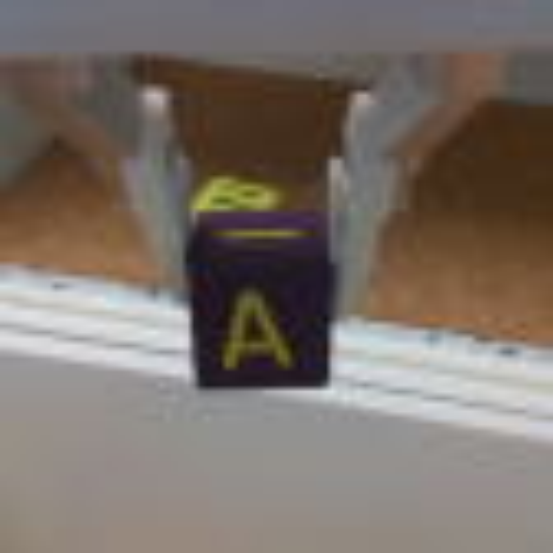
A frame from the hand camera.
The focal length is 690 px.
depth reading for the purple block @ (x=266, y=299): 20 cm
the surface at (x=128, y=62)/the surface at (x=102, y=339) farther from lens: the surface at (x=128, y=62)
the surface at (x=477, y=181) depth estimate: 44 cm
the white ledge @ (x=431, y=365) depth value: 31 cm
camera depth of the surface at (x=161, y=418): 31 cm
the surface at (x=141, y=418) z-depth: 31 cm
